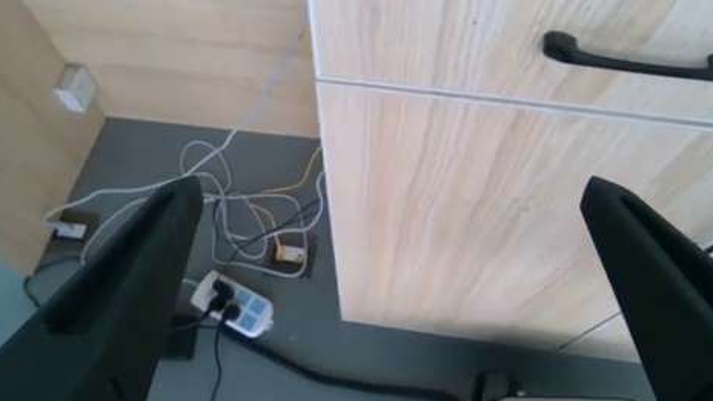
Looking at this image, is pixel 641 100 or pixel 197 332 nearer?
pixel 641 100

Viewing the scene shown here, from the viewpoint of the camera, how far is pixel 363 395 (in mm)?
957

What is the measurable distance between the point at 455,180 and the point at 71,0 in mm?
841

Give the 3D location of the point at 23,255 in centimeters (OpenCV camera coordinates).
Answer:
(-67.4, 11.2, 102.8)

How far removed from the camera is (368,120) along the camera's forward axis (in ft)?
1.395

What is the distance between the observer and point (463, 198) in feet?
1.704

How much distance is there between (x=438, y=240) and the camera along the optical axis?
612 mm

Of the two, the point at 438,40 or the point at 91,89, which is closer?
the point at 438,40

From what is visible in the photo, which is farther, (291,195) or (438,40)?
(291,195)

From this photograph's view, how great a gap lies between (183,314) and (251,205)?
0.265 meters

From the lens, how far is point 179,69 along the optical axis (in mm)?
1053

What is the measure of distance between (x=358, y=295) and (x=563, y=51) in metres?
0.584

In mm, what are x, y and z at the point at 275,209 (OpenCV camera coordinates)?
(-175, 20, 1106)

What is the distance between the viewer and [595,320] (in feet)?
2.599

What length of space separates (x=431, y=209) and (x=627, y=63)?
263mm

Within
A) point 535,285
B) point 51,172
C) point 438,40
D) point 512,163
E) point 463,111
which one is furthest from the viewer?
point 51,172

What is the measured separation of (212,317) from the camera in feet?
3.315

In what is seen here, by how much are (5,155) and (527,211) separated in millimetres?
950

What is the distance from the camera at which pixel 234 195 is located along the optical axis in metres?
1.121

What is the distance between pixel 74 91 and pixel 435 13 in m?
0.999

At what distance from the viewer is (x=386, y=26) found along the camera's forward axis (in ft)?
1.097

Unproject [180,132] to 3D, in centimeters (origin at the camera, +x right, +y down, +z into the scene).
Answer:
(-41.2, -15.8, 119.5)

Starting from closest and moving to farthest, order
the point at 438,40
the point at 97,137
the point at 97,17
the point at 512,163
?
the point at 438,40, the point at 512,163, the point at 97,17, the point at 97,137
